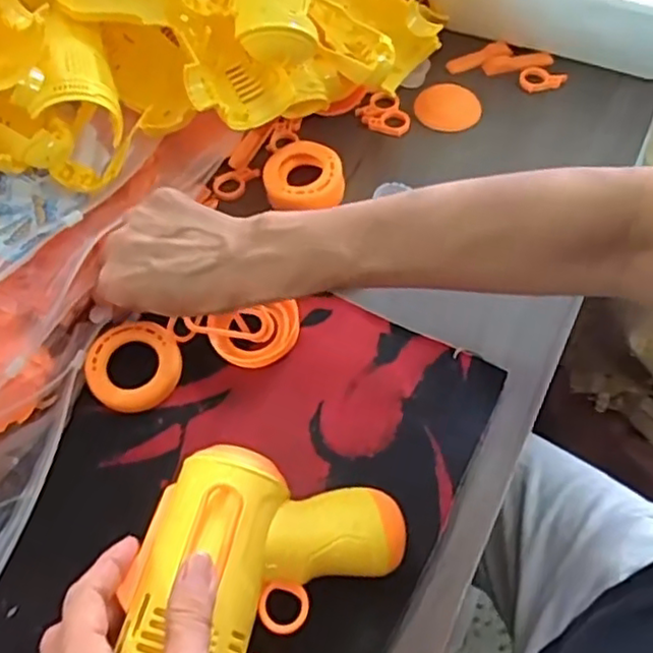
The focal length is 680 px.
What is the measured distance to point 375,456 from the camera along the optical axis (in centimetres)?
40.3

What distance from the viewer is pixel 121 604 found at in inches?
12.97

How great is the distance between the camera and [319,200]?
1.561 feet

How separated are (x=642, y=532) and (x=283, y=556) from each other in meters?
0.306

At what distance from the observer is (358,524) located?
35.0 centimetres

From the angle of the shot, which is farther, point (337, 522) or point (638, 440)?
point (638, 440)

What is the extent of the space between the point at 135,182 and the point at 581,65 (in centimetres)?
38.3

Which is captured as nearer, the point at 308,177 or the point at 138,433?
the point at 138,433

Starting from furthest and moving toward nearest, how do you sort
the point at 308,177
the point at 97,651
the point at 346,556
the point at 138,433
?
the point at 308,177 → the point at 138,433 → the point at 346,556 → the point at 97,651

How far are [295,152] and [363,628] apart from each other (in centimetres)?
32.0

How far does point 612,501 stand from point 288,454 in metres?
0.298

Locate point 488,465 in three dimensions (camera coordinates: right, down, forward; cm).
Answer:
(9.4, 8.0, 39.8)

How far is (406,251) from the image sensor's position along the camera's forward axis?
357 mm

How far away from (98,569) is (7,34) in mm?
291

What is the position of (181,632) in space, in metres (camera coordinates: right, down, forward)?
(-0.060, 0.125, 0.286)

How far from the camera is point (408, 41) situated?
1.650ft

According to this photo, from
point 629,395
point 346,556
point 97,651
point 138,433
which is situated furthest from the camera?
point 629,395

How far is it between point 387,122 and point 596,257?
25.4 cm

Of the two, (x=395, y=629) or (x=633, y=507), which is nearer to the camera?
(x=395, y=629)

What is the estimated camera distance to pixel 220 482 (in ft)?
1.100

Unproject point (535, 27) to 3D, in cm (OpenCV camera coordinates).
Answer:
(17.5, -24.9, 55.0)

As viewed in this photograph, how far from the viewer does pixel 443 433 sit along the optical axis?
0.409m

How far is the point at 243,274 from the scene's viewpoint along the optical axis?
1.232ft
